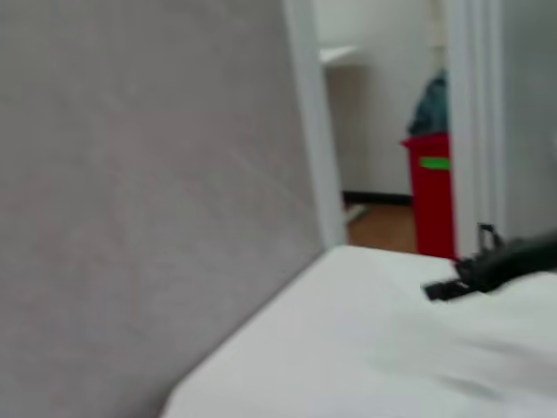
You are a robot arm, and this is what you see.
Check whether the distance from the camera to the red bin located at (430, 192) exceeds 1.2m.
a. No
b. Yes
b
